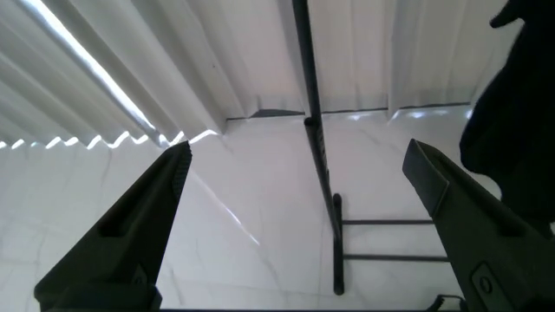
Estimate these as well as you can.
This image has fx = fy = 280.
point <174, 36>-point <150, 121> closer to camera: Point <174, 36>.
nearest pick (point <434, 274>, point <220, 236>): Point <434, 274>.
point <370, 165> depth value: 1.3 m.
